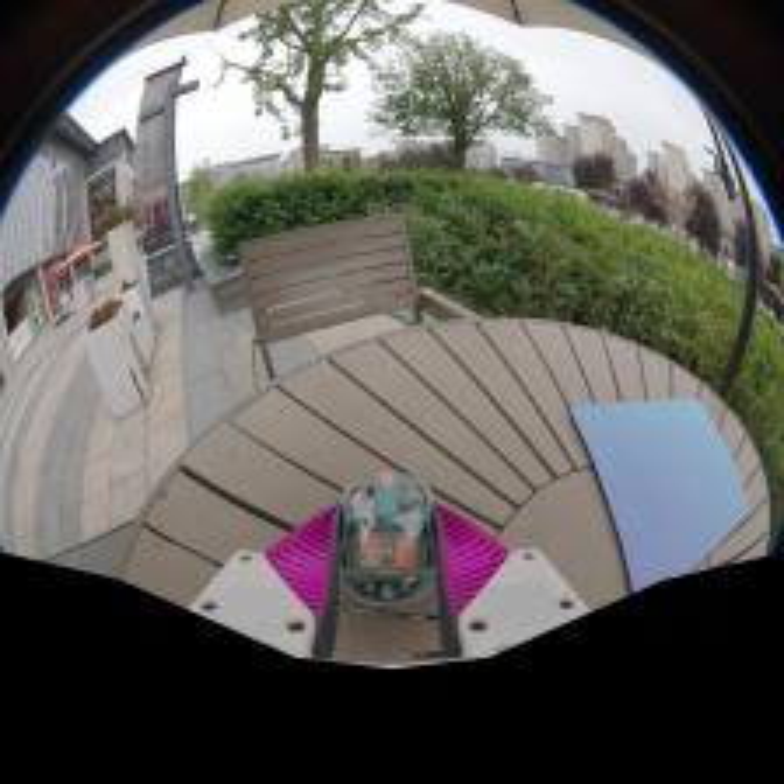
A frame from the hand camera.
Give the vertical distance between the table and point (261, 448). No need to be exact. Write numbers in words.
Zero centimetres.
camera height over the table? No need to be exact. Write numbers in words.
Twenty centimetres.
